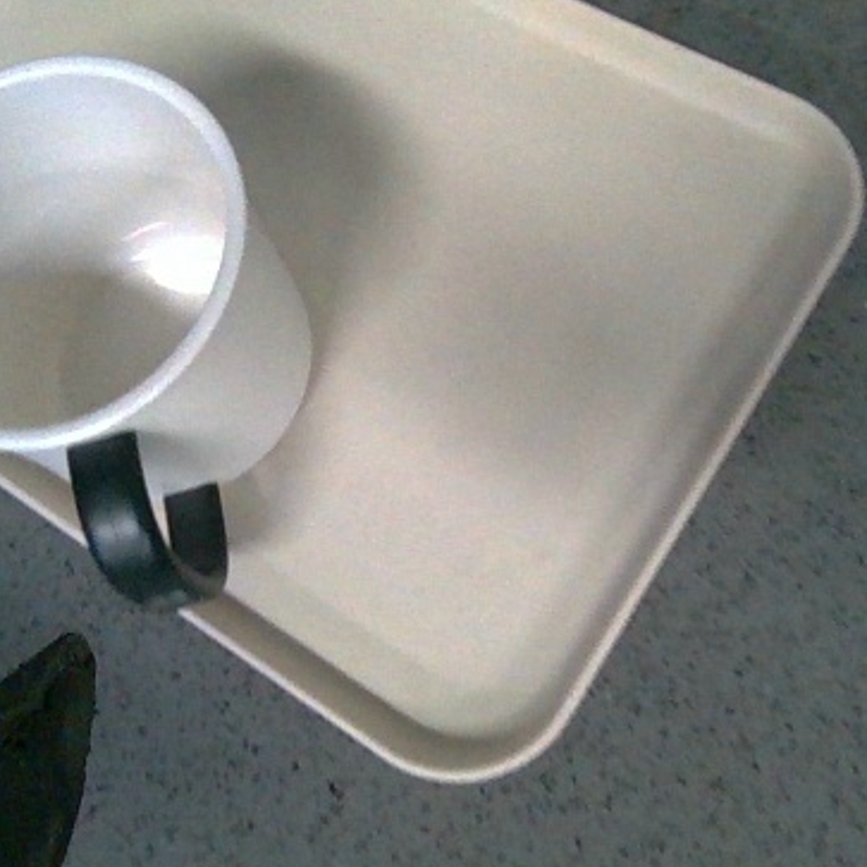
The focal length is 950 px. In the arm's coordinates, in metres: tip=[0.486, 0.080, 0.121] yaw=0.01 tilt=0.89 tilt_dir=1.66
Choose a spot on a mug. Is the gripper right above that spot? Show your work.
Mug: at (72, 304)
Going straight down, the gripper lands at: (489, 756)
Error right in the image ≈ -0.127 m
Error up in the image ≈ 0.131 m
Image right, in the arm's axes = (cos(yaw), sin(yaw)) = (cos(0.01), sin(0.01)) = (1.000, 0.010)
Image up, in the arm's axes = (-sin(yaw), cos(yaw)) = (-0.010, 1.000)
Move = error right * image right + error up * image up = -0.127 * (1.000, 0.010) + 0.131 * (-0.010, 1.000) = (-0.128, 0.130) m
Goal = tip + move = (0.486, 0.080) + (-0.128, 0.130) = (0.358, 0.210) m
Distance to move = sqrt((-0.128)^2 + 0.130^2) = 0.182 m
Lined up (within 0.02 m)? 0.182 >= 0.02, so no
